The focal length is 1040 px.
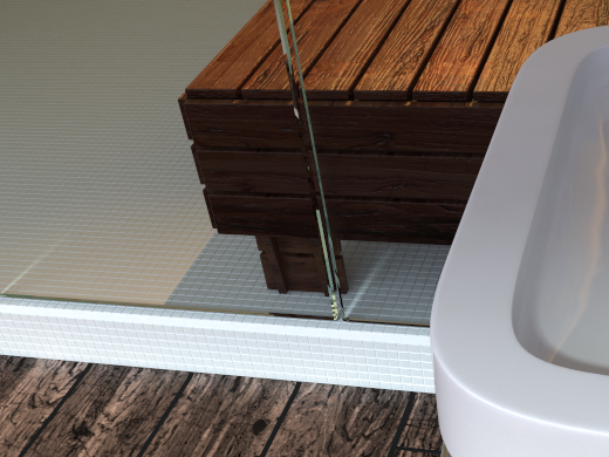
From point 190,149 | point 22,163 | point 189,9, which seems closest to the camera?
point 189,9

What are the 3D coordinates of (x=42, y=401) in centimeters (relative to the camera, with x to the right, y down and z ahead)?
(-48, 32, 193)

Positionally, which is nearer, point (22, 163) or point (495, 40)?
point (495, 40)

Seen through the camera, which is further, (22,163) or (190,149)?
(22,163)

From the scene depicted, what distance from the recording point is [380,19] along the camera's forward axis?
142cm

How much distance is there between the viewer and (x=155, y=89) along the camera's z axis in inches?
63.1

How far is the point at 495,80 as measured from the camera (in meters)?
1.42

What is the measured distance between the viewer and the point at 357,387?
1.83 meters

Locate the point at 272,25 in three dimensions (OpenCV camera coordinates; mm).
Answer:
(-43, -279, 1479)

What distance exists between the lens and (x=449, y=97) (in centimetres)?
146

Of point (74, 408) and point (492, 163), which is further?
point (74, 408)

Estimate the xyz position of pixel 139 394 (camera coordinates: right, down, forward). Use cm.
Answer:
(-30, 30, 191)

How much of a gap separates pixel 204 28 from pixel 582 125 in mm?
682

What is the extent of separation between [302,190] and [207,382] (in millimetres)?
474

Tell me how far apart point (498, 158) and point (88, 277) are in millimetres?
1184

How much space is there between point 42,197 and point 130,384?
1.26ft

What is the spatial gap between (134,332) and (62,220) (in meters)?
0.24

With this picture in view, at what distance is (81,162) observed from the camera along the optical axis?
1.73 m

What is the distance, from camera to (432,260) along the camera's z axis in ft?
5.38

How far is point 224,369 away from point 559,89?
110cm

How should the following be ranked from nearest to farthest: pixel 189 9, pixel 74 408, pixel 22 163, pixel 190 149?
pixel 189 9 < pixel 190 149 < pixel 22 163 < pixel 74 408

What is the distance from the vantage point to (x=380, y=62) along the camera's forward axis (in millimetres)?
1461

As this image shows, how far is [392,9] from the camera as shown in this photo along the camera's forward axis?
141 centimetres
